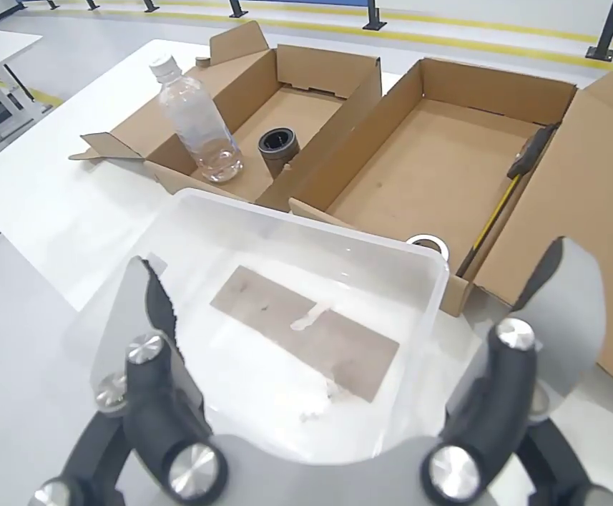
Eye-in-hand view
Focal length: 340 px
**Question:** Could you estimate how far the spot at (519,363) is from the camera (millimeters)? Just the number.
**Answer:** 72

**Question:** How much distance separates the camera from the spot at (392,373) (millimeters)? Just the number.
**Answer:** 318

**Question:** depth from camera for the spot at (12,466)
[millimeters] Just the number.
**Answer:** 1121

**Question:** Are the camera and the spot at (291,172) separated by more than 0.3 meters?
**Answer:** Yes.

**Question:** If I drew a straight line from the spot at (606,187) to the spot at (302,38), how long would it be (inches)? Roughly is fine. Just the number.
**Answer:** 107

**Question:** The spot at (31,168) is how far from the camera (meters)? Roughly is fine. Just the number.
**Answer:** 0.70

